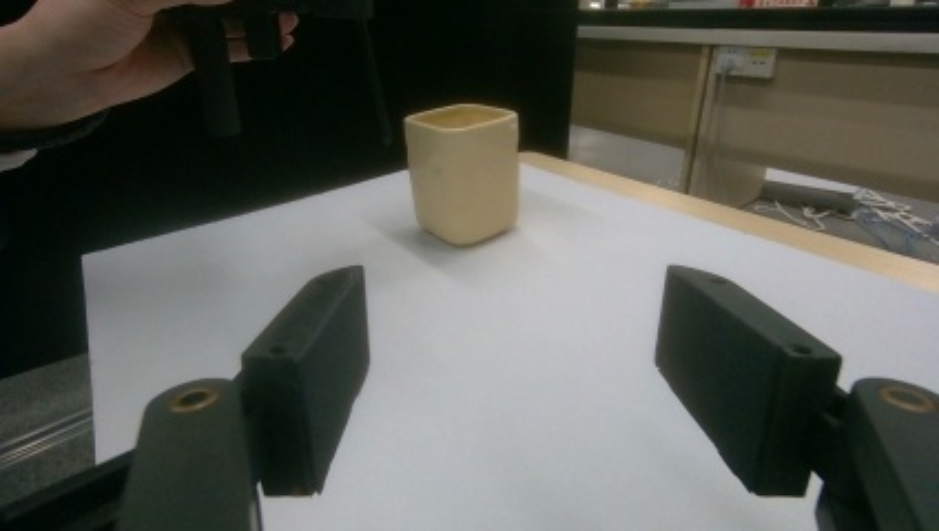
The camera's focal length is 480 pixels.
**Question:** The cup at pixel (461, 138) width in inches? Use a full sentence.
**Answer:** The estimated width of the cup at pixel (461, 138) is 3.8 inches.

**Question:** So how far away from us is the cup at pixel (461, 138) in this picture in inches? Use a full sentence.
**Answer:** The distance between the lens and the cup at pixel (461, 138) is 15.4 inches.

